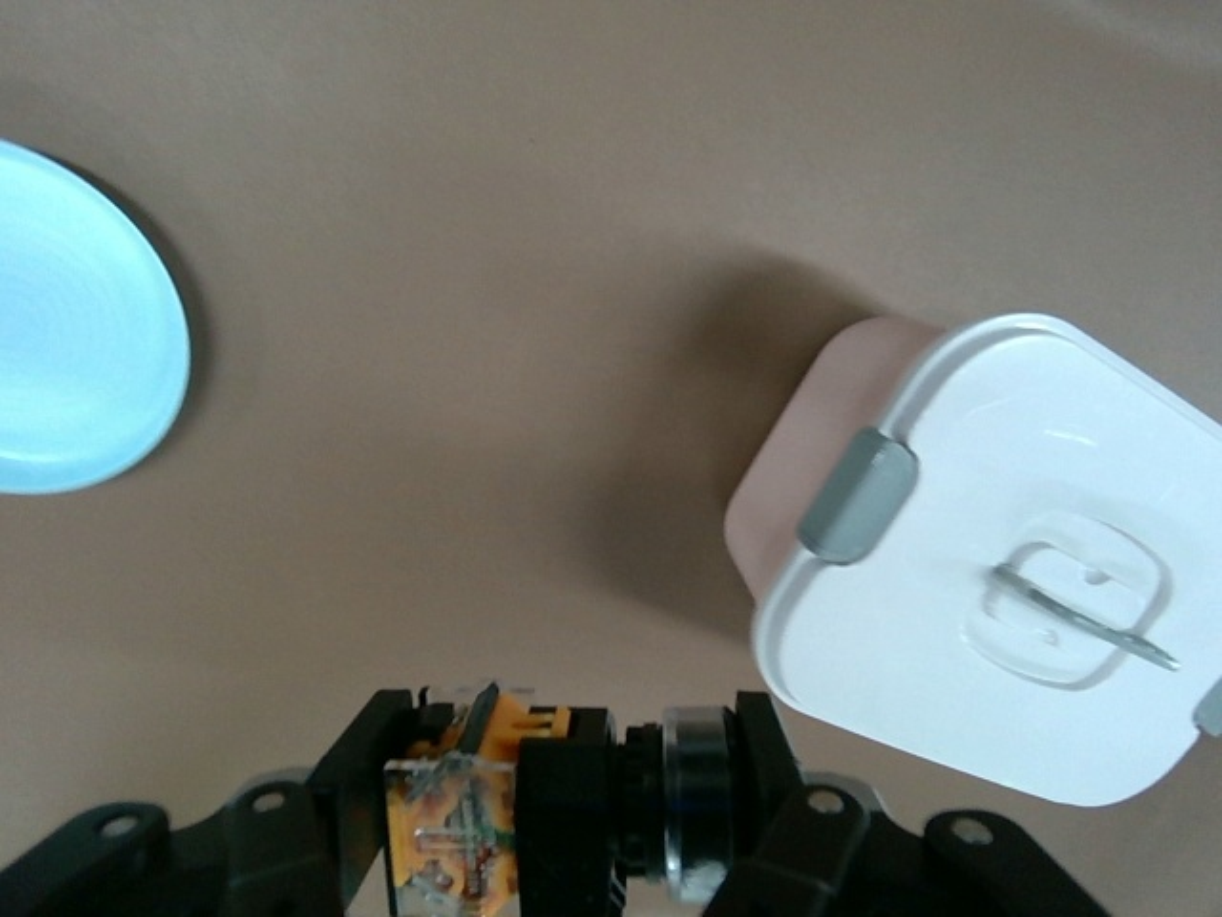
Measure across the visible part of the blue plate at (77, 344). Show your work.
Physical span ≈ 16.1 cm
Edges: (95, 188), (95, 484)
Span in the image = 484 - 188 = 296 px
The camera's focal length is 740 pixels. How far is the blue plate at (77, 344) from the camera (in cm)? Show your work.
Depth = focal length · physical span / span in the image = 740 · 16.1 / 296 = 40.3 cm
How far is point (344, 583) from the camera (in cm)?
48.5
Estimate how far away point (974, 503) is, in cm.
36.4
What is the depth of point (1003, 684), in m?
0.41
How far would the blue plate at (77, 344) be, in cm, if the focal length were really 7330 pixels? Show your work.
Depth = focal length · physical span / span in the image = 7330 · 16.1 / 296 = 398.7 cm
